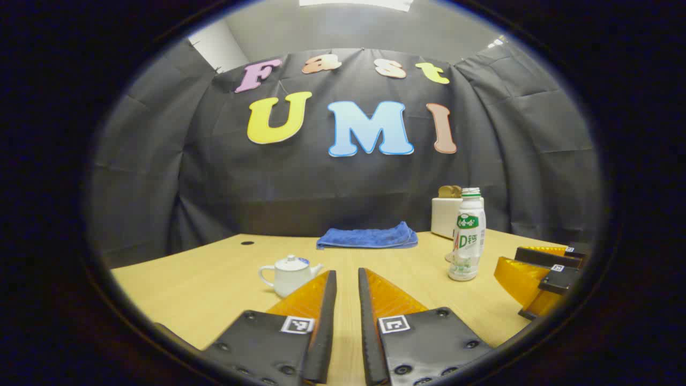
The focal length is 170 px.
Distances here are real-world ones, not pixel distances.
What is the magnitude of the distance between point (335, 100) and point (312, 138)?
27.1 centimetres

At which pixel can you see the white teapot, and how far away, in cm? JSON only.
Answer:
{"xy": [289, 274], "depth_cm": 25.6}

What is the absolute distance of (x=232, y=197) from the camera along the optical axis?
718 mm

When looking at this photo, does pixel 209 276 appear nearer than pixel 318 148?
Yes

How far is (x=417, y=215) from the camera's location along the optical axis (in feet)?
2.42

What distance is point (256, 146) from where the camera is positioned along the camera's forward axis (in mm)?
724

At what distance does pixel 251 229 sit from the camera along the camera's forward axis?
745 millimetres

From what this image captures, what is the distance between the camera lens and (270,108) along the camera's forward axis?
0.73 m

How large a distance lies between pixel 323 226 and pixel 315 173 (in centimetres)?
26.3

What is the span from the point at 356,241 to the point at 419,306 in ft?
1.88

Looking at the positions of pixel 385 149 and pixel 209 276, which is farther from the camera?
pixel 385 149

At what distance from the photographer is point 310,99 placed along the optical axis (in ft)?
2.42

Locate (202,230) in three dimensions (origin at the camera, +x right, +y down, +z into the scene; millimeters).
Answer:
(-807, 207, 713)

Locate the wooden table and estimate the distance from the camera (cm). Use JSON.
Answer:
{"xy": [214, 289], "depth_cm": 24.9}

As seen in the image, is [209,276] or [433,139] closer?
[209,276]

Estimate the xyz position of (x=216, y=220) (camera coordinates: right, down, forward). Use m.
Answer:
(-0.685, 0.133, 0.723)

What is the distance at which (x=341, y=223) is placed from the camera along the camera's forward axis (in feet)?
2.41

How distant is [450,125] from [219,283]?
1.22m

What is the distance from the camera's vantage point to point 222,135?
71.9cm
